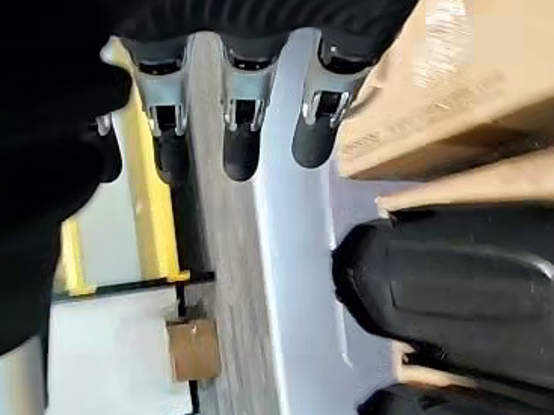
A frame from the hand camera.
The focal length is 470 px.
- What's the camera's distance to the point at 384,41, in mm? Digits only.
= 108
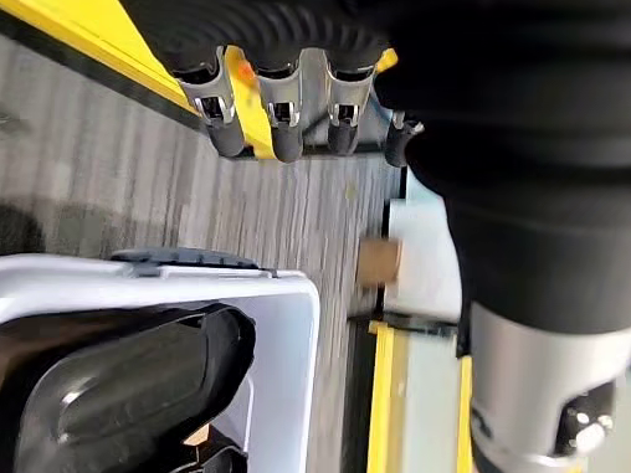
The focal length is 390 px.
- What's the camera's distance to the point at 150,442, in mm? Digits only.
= 355
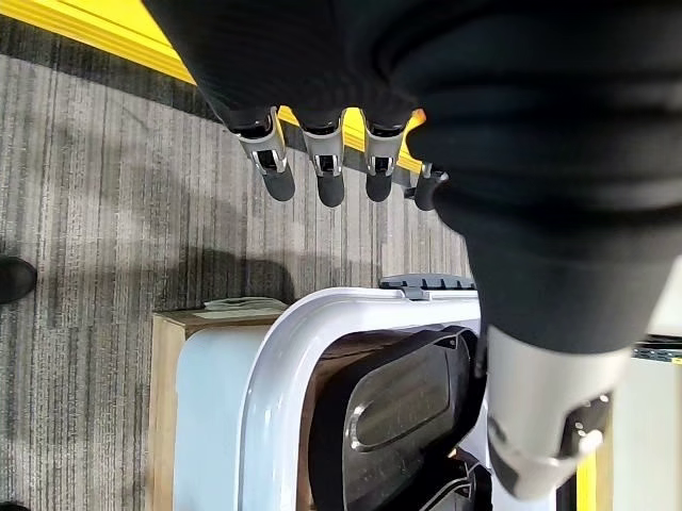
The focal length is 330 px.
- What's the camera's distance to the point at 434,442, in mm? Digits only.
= 351
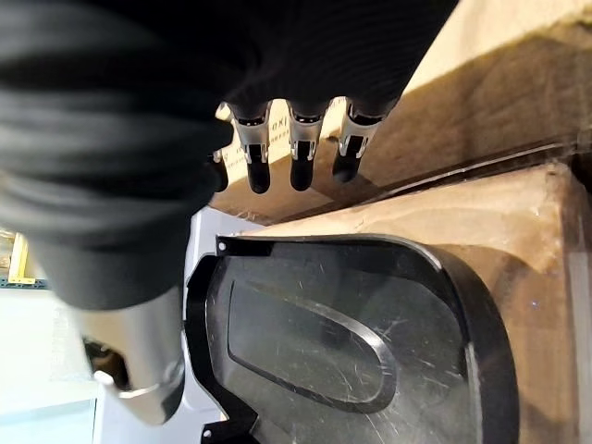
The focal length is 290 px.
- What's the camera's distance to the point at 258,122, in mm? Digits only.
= 122
